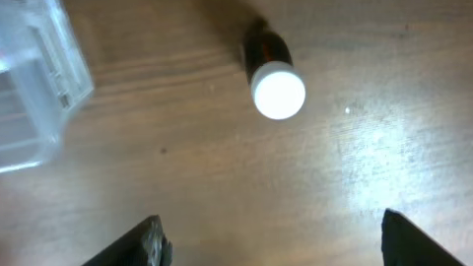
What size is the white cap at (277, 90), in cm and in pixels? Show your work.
True size: about 3.4 cm
Opposite edges: (264, 64), (290, 116)
Size in pixels = sqrt((290 - 264)^2 + (116 - 64)^2) = 58 px
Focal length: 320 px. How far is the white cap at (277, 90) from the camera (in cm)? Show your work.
Depth = focal length * true size / size in pixels = 320 * 3.4 / 58 = 18.8 cm
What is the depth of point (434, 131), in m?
0.331
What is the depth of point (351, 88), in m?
0.305
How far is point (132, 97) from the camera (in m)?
0.289
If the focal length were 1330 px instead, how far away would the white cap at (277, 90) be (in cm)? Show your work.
Depth = focal length * true size / size in pixels = 1330 * 3.4 / 58 = 78.0 cm
